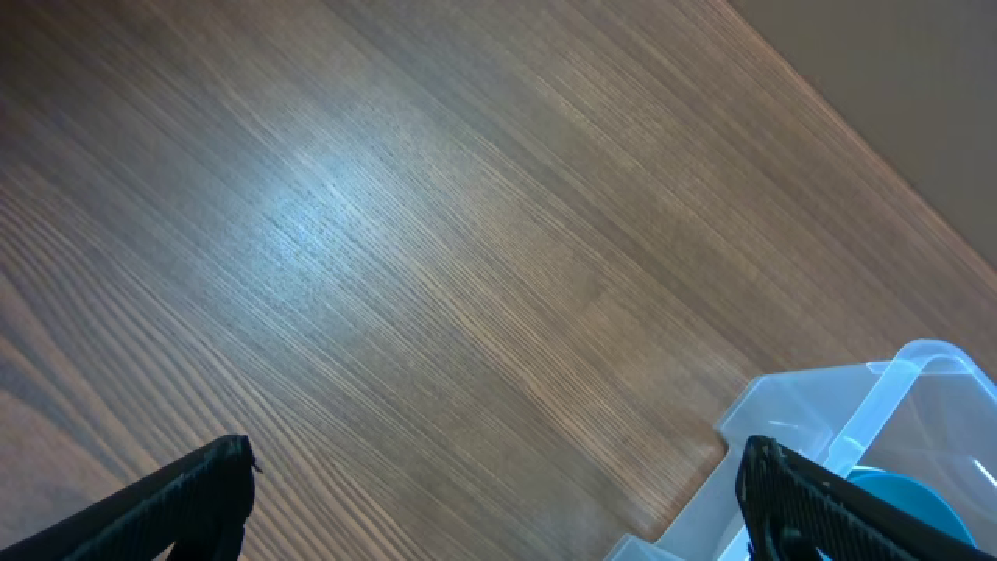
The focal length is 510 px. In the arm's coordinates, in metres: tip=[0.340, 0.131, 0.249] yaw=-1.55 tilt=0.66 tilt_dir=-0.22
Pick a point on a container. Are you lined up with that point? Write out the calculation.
Container: pixel (919, 418)
Where the gripper would land if it went straight down: (427, 397)
Offset right in the picture: about 0.302 m
Offset up in the picture: about -0.010 m
Picture right, in the arm's axes = (cos(yaw), sin(yaw)) = (cos(-1.55), sin(-1.55)) = (0.021, -1.000)
Picture up, in the arm's axes = (-sin(yaw), cos(yaw)) = (1.000, 0.021)
Move = offset right * picture right + offset up * picture up = 0.302 * (0.021, -1.000) + (-0.010) * (1.000, 0.021) = (-0.004, -0.302) m
New position = tip + move = (0.340, 0.131) + (-0.004, -0.302) = (0.336, -0.171) m
Length of the move = sqrt((-0.004)^2 + (-0.302)^2) = 0.302 m
Lined up (within 0.02 m)? 0.302 >= 0.02, so no
